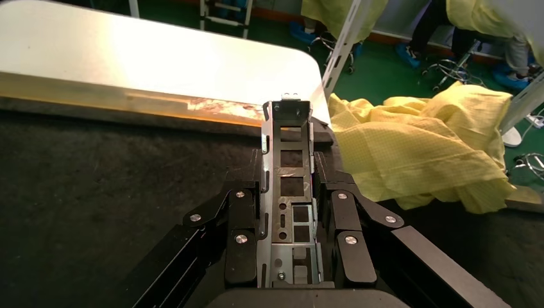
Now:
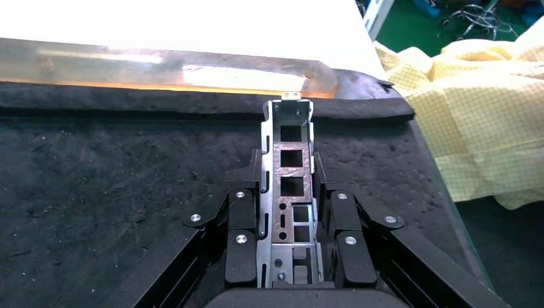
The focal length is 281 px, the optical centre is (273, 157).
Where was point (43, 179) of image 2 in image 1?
[133, 158]
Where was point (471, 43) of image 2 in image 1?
[400, 100]
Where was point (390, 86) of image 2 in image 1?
[326, 125]
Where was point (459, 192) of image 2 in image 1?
[373, 196]
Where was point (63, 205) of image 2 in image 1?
[144, 170]
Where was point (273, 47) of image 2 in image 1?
[258, 96]
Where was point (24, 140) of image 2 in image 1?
[123, 139]
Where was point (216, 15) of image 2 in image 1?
[224, 73]
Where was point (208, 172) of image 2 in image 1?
[214, 163]
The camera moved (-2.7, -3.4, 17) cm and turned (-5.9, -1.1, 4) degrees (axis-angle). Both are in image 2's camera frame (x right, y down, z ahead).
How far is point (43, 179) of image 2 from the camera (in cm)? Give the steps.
In image 1: (133, 158)
Lens distortion: small
Corrected for the turn = (133, 158) rotated by (5.9, 1.1, -4) degrees = (139, 139)
Shift in x = 139 - 43 = 96 px
Pixels from centre = 139 - 273 = -134 px
Depth = (focal length · move right - pixels from centre · move ahead) / shift = (281 · (-2.7) - (-134) · 17) / 96 = (-758.7 - (-2278)) / 96 = 1519.3 / 96 = 15.8 cm
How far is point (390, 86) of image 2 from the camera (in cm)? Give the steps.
In image 1: (326, 125)
Lens distortion: small
Corrected for the turn = (326, 125) rotated by (5.9, 1.1, -4) degrees = (329, 91)
Shift in x = 329 - 390 = -61 px
Pixels from centre = 329 - 273 = 56 px
Depth = (focal length · move right - pixels from centre · move ahead) / shift = (281 · (-2.7) - 56 · 17) / (-61) = (-758.7 - 952) / (-61) = -1710.7 / (-61) = 28.0 cm
